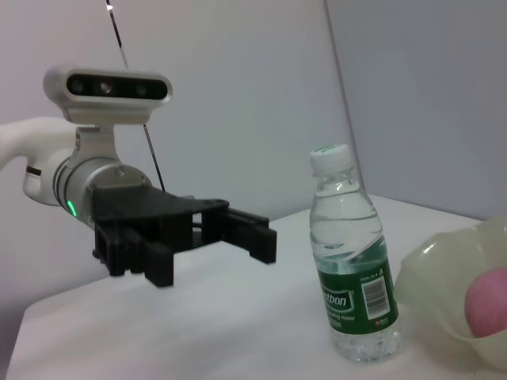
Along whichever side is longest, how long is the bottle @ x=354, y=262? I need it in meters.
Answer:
0.177
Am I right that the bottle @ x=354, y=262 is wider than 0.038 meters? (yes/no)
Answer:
Yes.
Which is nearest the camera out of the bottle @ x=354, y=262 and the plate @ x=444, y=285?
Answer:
bottle
